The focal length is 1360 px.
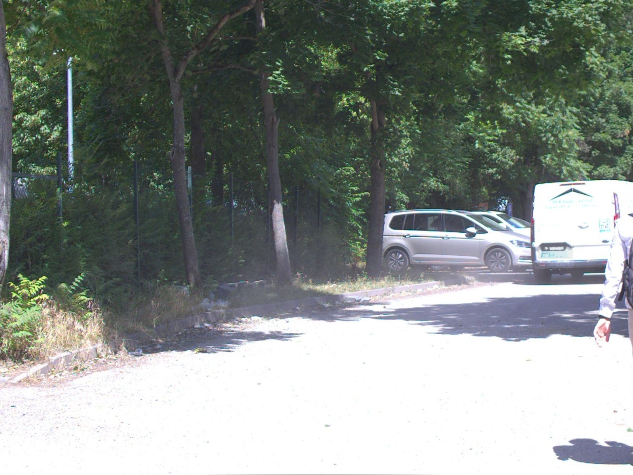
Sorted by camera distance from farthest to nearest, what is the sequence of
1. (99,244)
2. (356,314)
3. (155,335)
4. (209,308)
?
(356,314), (209,308), (99,244), (155,335)

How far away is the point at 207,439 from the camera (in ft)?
30.6

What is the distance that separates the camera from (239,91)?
78.7 ft

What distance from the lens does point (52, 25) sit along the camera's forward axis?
46.2ft

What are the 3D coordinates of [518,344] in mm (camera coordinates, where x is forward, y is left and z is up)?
(15057, -2236, -1173)

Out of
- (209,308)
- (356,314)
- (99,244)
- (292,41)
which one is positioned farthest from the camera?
(292,41)

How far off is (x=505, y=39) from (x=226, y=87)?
5.29m

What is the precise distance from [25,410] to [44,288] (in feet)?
8.38

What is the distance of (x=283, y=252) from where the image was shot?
26.3 metres

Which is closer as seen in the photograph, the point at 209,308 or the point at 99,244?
the point at 99,244

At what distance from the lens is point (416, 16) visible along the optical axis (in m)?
22.8

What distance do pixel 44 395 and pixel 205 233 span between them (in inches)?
407

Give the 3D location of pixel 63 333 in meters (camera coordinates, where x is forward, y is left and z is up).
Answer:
(13.04, 2.44, -0.91)

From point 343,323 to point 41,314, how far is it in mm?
6135

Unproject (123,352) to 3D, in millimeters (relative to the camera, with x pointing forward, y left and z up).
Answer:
(14228, 2023, -1193)

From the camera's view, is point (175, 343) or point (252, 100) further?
point (252, 100)

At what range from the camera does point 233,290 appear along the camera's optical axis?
20.5m

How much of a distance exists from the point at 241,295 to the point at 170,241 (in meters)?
1.48

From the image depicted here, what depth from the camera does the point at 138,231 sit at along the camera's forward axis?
58.6 ft

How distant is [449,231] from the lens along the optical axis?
34880 mm

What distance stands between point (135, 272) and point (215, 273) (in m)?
4.36

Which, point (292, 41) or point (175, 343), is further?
point (292, 41)

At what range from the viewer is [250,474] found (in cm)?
811
